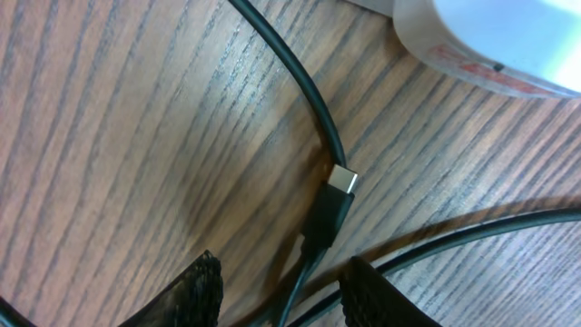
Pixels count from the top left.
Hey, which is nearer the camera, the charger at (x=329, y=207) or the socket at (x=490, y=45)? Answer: socket
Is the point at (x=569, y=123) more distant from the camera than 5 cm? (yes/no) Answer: yes
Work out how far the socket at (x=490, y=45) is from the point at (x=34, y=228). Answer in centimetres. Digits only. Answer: 16.6
